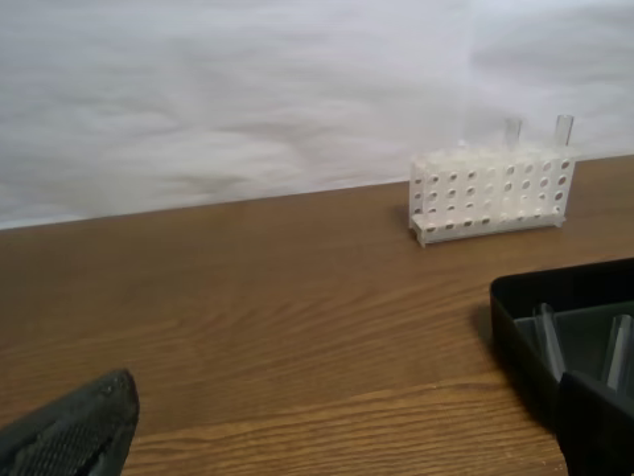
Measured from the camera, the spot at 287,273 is 0.461 m away.
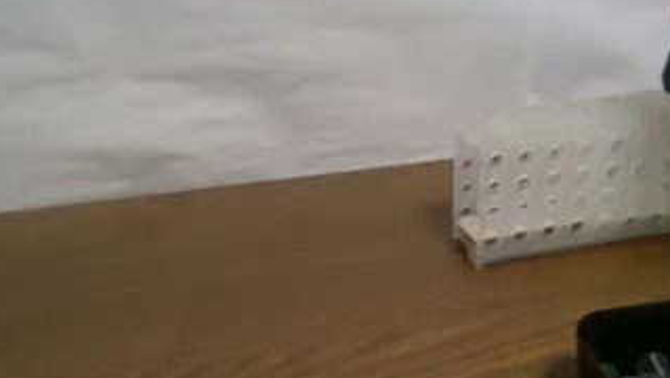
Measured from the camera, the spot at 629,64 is 0.650 m away.
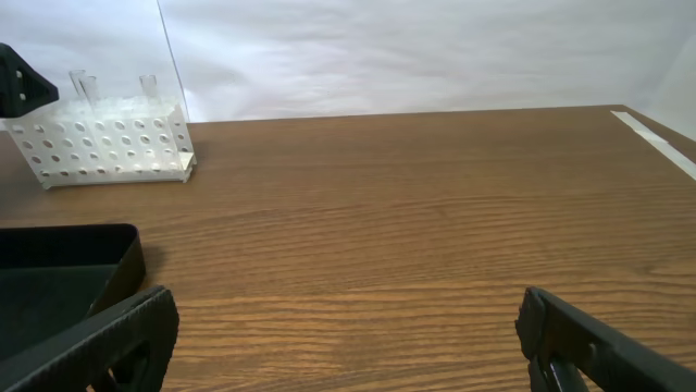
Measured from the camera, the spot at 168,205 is 0.411 m away.
